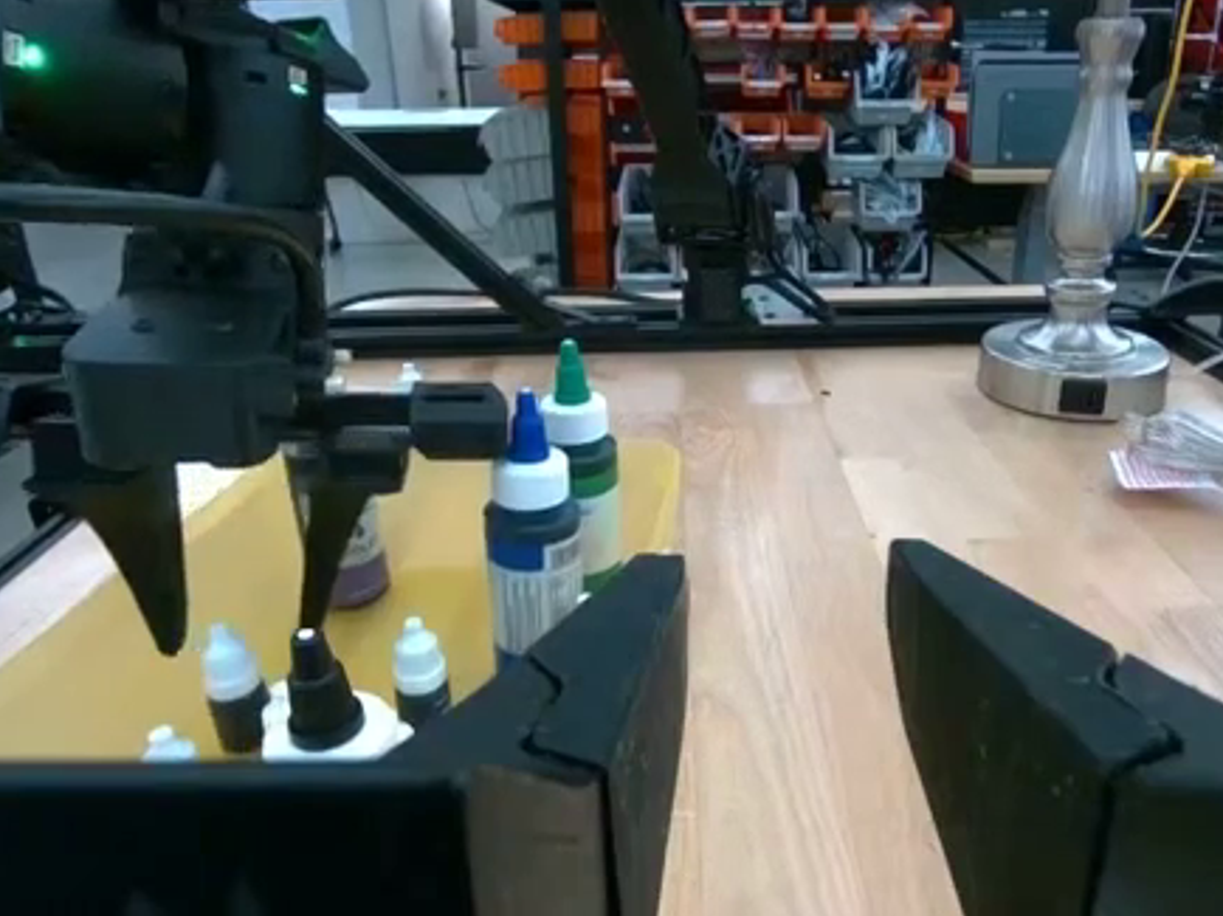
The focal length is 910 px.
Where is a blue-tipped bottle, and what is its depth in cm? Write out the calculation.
Location: (531, 514)
Opposite edges: (485, 529), (578, 525)
Size in the image = sqrt((578 - 485)^2 + (529 - 525)^2) = 93 px
True size ≈ 3.2 cm
Distance = focal length * true size / size in the image = 910 * 3.2 / 93 = 31.3 cm
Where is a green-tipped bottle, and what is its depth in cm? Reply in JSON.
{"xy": [573, 410], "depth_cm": 36.5}
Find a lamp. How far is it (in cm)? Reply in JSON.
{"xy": [1069, 367], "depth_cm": 59.3}
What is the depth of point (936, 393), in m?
0.645
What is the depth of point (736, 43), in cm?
210.8
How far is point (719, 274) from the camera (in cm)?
72.9
